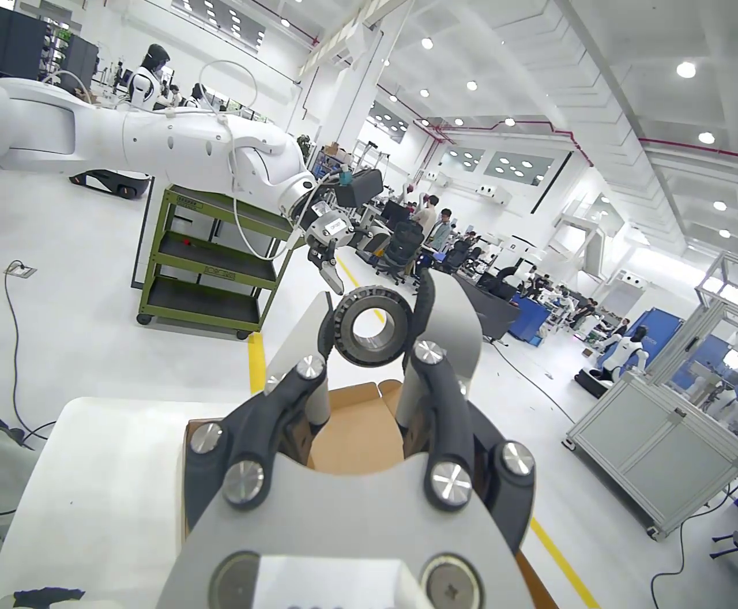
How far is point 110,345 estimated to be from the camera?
3.943ft

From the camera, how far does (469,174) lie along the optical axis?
6363mm

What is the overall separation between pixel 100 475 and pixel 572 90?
16.405 feet

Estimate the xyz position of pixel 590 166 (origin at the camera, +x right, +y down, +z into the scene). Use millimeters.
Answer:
(4167, -2280, 4739)

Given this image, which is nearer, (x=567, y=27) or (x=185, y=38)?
(x=567, y=27)

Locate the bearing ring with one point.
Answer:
[371,329]

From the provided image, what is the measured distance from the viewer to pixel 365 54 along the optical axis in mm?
3656

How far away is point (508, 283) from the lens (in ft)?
10.877

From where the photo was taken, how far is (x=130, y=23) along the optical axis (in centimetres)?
422.3

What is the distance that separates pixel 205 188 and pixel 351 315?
16.22 inches

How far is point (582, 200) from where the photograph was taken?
197.91 inches

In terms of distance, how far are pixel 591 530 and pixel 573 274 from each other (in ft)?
16.849

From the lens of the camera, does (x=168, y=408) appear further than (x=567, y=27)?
No

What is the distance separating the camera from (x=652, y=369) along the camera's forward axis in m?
1.786

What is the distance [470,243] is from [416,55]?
348.9cm

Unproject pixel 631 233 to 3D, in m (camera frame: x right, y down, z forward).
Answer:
(5.745, -1.242, 5.495)

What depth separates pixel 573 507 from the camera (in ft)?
5.070
